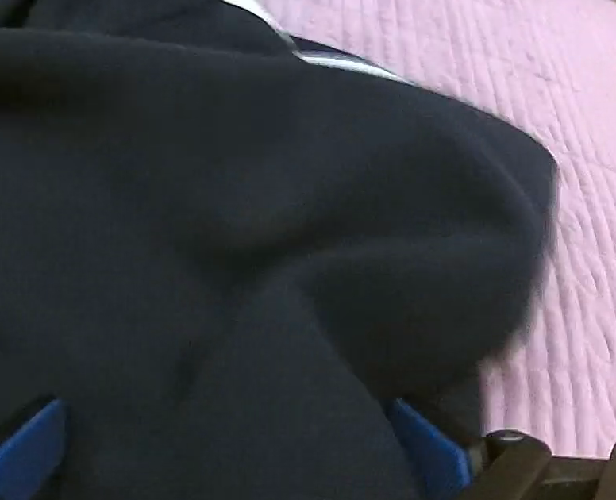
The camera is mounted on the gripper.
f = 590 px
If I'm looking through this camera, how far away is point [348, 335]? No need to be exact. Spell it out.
thirteen centimetres
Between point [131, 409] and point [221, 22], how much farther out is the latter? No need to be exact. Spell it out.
nine centimetres
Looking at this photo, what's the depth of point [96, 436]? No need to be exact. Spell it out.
eleven centimetres
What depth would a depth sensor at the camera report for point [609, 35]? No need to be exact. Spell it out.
thirty-six centimetres
